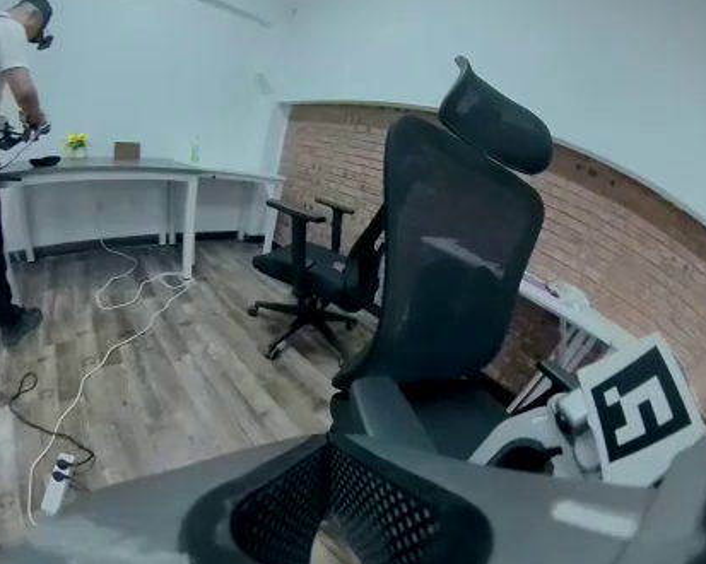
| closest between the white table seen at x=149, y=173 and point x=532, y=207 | Point x=532, y=207. |
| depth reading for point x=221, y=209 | 227 cm. |
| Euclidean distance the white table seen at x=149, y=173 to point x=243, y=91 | 133 cm. |
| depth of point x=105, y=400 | 65 cm. |
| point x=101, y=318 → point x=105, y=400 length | 56 cm. |
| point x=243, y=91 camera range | 189 cm. |
